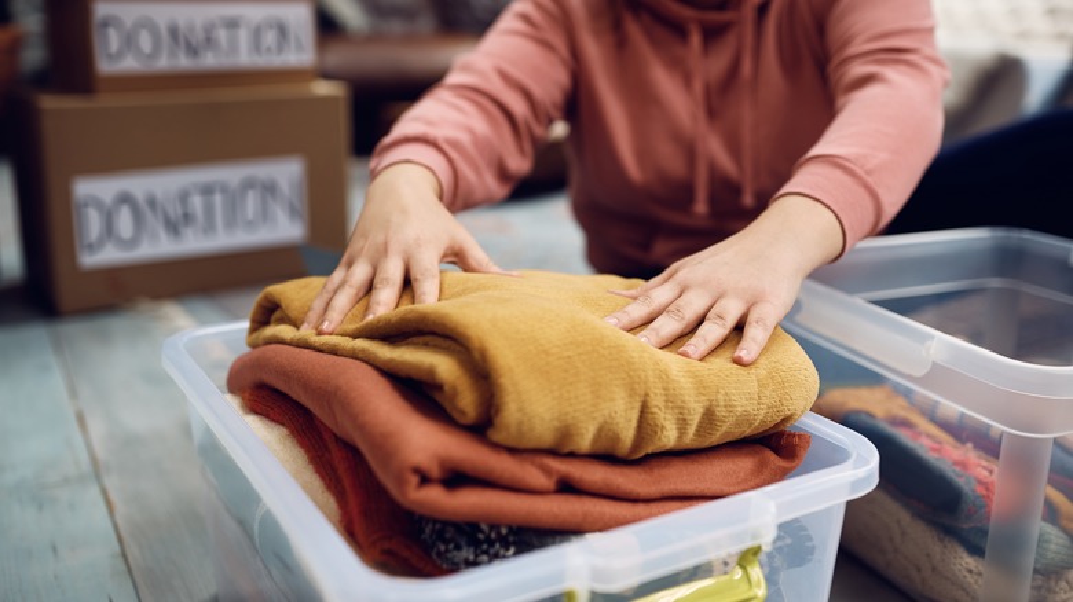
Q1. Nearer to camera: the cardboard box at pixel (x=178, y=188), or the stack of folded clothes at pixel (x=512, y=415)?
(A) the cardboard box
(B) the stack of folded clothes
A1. (B)

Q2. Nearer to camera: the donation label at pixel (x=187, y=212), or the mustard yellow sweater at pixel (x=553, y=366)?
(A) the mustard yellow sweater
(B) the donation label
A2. (A)

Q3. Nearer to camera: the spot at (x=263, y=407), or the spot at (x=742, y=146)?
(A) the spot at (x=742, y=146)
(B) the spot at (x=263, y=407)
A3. (B)

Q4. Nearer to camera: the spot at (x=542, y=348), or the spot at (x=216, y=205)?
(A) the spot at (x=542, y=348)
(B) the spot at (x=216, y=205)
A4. (A)

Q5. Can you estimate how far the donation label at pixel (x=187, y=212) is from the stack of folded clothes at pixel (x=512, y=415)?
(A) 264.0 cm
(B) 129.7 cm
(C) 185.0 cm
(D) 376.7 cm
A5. (B)

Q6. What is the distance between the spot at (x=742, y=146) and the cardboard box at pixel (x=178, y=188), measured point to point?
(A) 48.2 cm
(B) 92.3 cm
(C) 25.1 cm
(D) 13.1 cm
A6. (B)

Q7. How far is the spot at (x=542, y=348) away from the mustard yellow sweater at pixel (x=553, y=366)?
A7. 1.3 cm

